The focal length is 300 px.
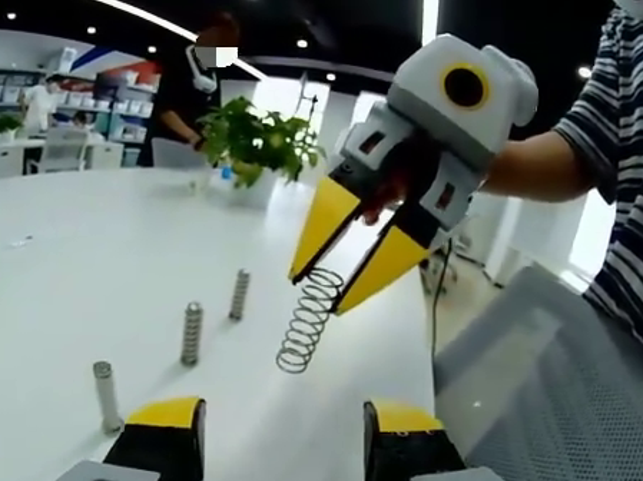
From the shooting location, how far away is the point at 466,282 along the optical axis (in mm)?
3893

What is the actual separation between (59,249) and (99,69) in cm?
501.9

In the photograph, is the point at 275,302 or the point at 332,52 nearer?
the point at 275,302

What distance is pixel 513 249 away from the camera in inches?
158.20

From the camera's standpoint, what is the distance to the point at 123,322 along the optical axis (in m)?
0.240

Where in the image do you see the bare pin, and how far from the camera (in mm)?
(106, 397), 123 mm

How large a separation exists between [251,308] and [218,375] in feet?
0.411

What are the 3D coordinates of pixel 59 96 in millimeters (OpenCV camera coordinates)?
(-3678, -2210, 2772)

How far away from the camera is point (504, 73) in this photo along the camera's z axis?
12.8 cm

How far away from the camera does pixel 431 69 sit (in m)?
0.145

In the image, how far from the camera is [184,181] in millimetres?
1053

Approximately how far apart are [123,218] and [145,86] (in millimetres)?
4925

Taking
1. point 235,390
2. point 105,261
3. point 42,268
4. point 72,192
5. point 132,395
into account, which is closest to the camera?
point 132,395

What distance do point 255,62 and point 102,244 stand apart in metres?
5.458

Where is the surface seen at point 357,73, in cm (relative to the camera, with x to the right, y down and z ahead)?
(64.7, -277.0, 448.6)

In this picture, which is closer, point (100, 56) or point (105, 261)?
point (105, 261)

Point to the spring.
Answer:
(310,321)

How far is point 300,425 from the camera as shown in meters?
0.198

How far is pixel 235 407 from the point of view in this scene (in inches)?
7.73
